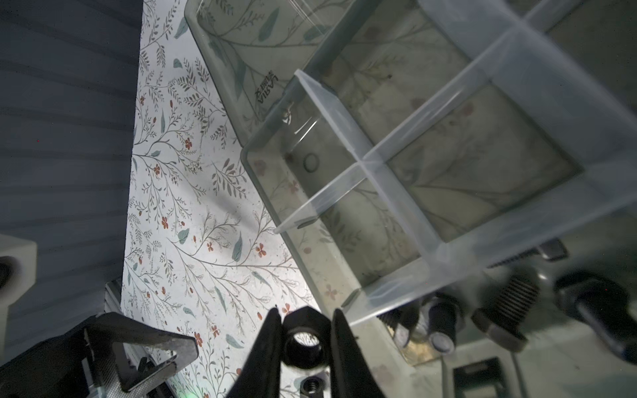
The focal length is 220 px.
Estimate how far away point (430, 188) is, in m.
0.15
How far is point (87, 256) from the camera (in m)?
0.46
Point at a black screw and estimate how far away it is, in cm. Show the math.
Location: (498, 321)
Edge pixels: (491, 339), (533, 283)
Size in the image = √((533 − 491)² + (339 − 283)²) = 70 px
True size ≈ 3.4 cm
Distance = focal length × true size / size in the image = 220 × 3.4 / 70 = 10.7 cm
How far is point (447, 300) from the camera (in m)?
0.14
